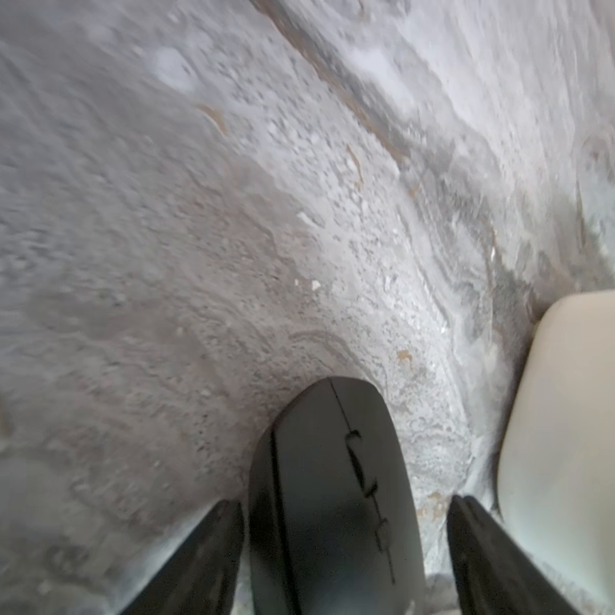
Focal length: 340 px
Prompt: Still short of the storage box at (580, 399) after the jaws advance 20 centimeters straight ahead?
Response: Nope.

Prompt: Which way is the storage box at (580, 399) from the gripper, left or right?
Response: right

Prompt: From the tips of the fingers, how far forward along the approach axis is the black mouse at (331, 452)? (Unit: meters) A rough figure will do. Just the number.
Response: 0.01

